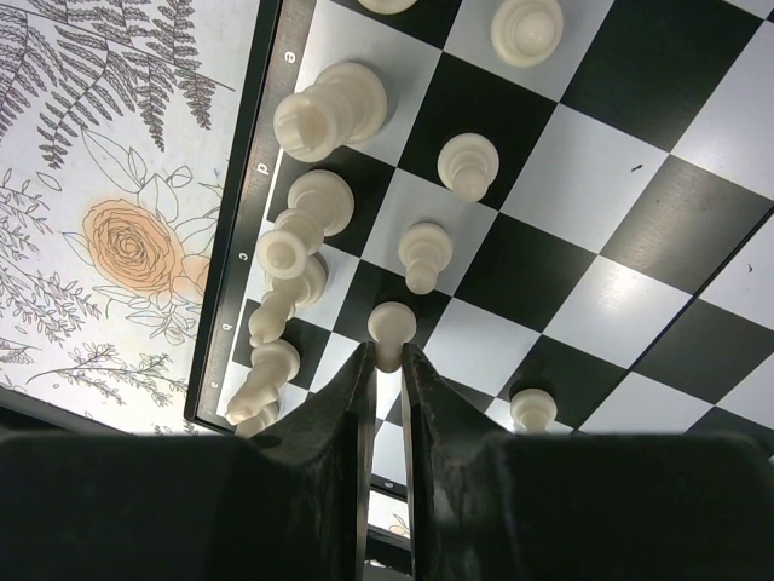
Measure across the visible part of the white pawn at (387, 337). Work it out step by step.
Actual size ~ 1.4 cm
Endpoints: (373, 341), (415, 331)
Apparent size = sqrt((415 - 373)**2 + (341 - 331)**2) = 43 px
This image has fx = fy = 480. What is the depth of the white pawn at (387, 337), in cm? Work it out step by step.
Depth = focal length * actual size / apparent size = 480 * 1.4 / 43 = 15.6 cm
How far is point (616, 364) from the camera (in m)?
0.155
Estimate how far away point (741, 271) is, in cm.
13.2
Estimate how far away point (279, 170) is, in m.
0.138
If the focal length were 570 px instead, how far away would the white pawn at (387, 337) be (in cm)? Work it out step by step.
Depth = focal length * actual size / apparent size = 570 * 1.4 / 43 = 18.6 cm
